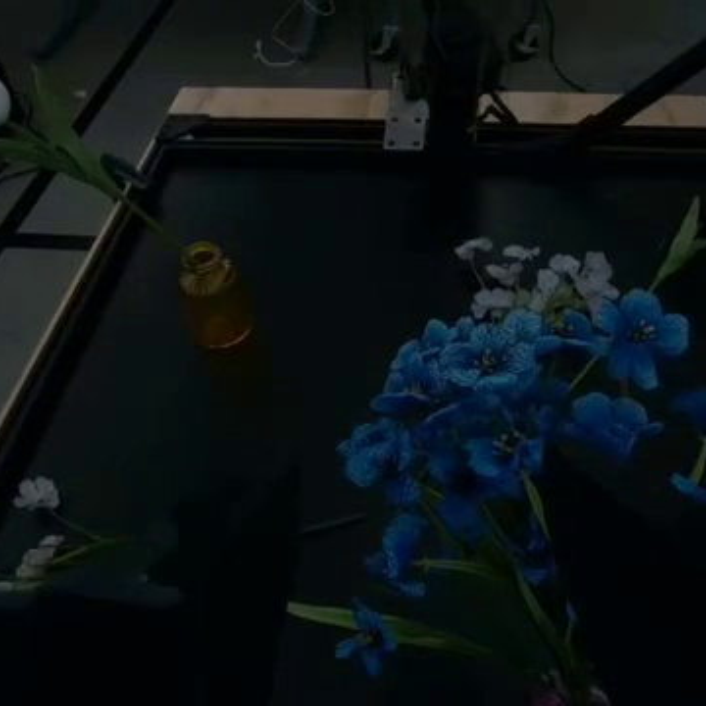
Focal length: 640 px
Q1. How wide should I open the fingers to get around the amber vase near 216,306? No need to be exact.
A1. approx. 0.05 meters

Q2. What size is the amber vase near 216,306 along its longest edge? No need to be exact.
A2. approx. 0.10 meters

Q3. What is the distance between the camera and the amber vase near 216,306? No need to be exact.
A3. approx. 0.58 meters

